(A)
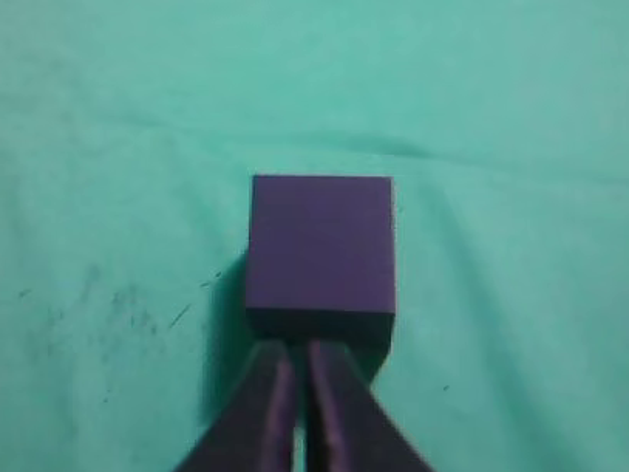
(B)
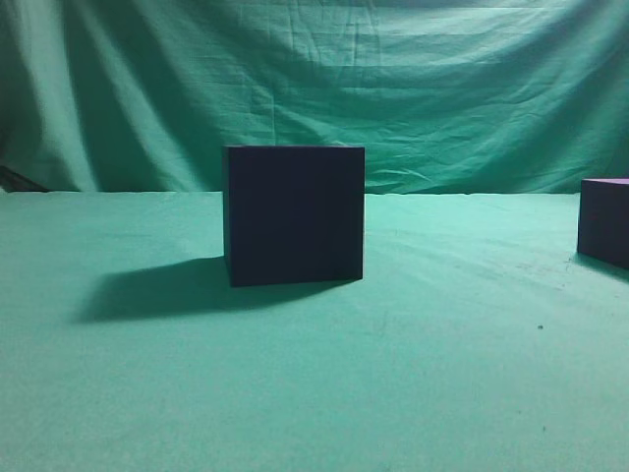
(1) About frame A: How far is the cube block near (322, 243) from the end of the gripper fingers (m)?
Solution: About 0.157 m.
